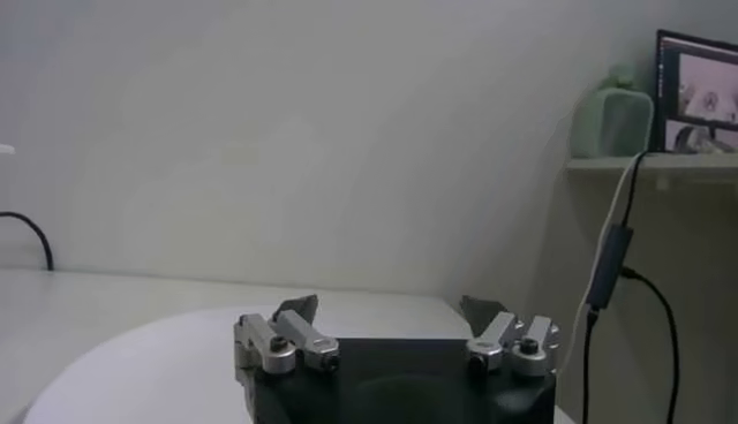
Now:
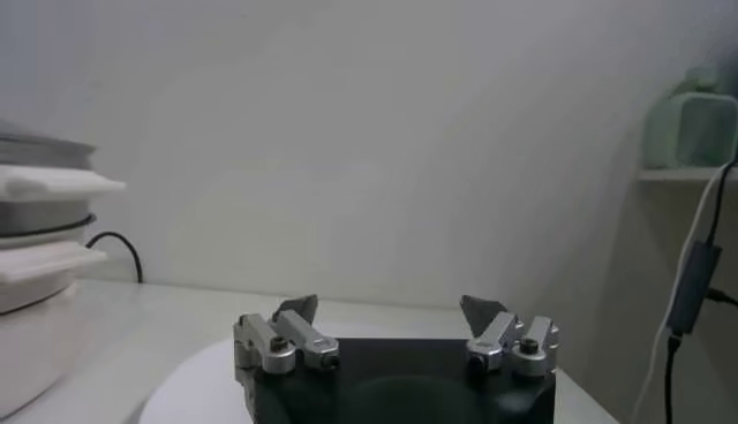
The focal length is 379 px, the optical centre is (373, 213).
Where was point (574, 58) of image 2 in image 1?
[512, 48]
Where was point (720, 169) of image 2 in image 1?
[634, 159]
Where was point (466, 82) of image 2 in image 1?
[408, 65]
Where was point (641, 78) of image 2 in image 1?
[571, 72]
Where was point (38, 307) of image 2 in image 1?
out of view
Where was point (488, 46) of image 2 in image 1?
[430, 30]
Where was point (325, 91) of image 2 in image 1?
[263, 66]
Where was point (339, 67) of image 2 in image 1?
[278, 42]
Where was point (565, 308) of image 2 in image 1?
[499, 289]
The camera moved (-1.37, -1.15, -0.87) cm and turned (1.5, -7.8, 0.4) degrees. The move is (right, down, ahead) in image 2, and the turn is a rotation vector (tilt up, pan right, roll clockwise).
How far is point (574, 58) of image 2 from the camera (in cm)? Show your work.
In image 1: (512, 48)
Lens distortion: small
With the camera's turn undone = (512, 48) rotated by (-1.5, 7.8, -0.4) degrees = (571, 49)
Disparity in y = 49 - 58 = -9 px, too small to triangulate
Estimated depth ~ 65.5 cm
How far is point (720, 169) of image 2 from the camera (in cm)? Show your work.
In image 1: (634, 159)
Lens distortion: small
With the camera's turn undone = (634, 159) rotated by (-1.5, 7.8, -0.4) degrees = (717, 161)
Disparity in y = 161 - 169 = -8 px, too small to triangulate
Estimated depth ~ 55.6 cm
